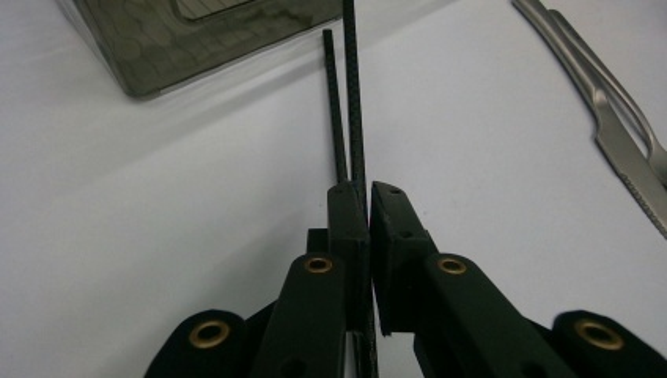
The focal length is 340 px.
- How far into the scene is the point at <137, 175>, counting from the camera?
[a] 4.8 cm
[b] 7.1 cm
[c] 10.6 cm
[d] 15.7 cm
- d
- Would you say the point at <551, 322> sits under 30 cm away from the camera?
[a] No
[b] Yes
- b
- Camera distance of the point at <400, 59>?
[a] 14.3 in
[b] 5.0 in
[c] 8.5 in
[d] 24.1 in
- c
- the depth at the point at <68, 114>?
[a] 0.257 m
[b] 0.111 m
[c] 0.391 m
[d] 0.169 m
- d
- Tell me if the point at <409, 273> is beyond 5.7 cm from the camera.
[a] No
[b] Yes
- b
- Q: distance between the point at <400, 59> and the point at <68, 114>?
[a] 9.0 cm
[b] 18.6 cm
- b
